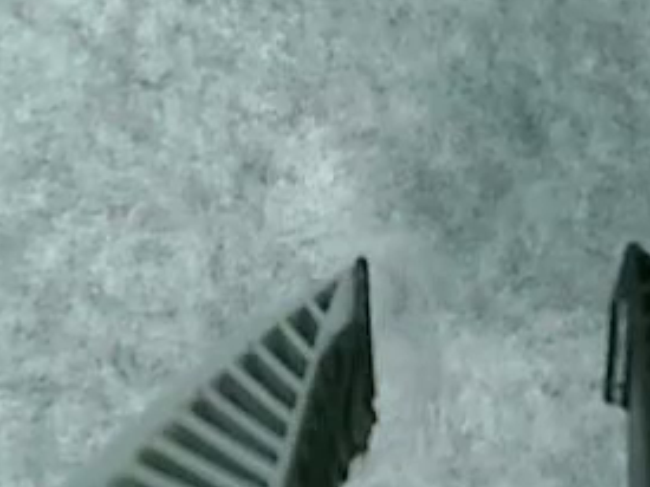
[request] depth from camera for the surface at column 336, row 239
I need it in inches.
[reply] approximately 5.9 in
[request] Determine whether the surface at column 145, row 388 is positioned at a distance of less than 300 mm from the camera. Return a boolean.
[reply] true
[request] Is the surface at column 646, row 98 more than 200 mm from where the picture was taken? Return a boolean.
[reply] false
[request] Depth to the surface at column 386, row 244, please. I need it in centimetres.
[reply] approximately 14.8 cm
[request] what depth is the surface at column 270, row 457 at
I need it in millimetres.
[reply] approximately 101 mm
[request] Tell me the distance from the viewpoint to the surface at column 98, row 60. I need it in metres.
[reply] approximately 0.144 m
